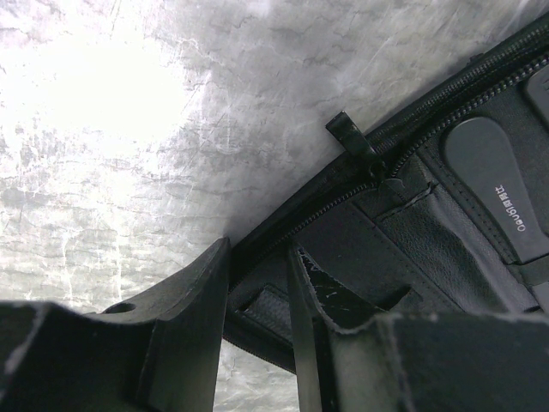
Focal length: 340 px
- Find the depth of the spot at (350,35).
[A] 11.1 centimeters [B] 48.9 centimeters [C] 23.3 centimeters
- A
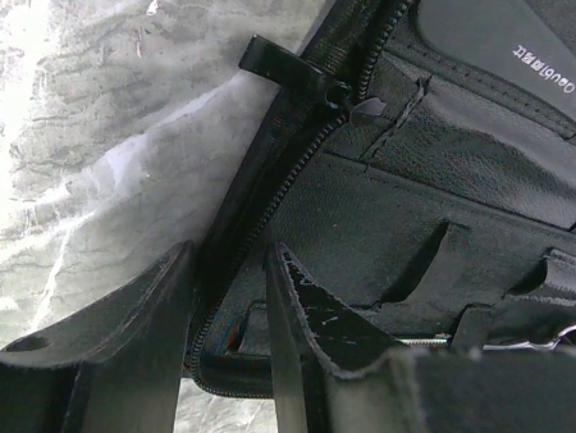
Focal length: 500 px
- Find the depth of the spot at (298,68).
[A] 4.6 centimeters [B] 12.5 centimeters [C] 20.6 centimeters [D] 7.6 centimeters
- B
